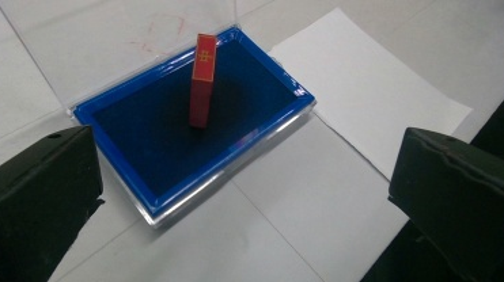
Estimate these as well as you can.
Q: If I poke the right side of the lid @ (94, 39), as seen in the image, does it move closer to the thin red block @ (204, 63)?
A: no
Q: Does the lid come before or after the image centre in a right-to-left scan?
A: after
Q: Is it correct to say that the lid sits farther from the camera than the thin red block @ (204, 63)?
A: yes
